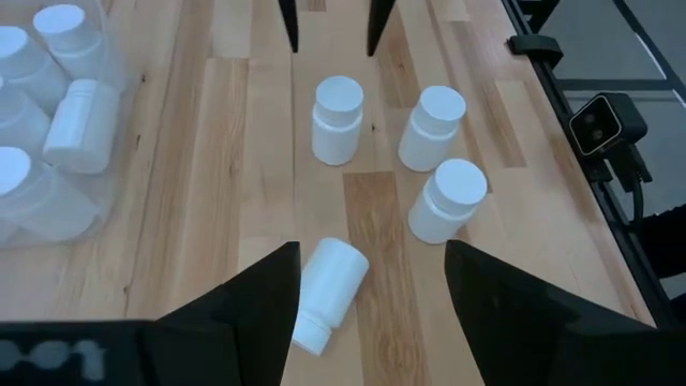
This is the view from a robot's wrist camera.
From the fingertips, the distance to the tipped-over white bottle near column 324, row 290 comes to 121 millimeters.
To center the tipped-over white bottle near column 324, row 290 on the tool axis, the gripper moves 24 millimeters to the left and 76 millimeters down.
